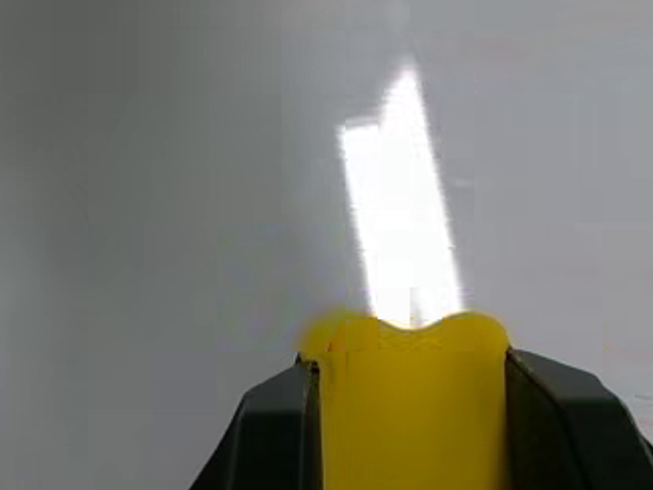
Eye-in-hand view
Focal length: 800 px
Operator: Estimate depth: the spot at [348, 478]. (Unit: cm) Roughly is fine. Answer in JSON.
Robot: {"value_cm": 9}
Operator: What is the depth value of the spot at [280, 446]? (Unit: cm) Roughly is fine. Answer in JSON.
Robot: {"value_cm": 7}
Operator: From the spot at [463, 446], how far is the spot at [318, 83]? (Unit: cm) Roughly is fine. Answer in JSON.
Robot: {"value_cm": 8}
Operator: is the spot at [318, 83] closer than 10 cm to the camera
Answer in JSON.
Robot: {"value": false}
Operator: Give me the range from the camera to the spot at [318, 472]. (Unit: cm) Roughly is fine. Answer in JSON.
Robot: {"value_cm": 8}
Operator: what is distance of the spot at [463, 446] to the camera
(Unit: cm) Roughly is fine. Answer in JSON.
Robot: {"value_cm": 9}
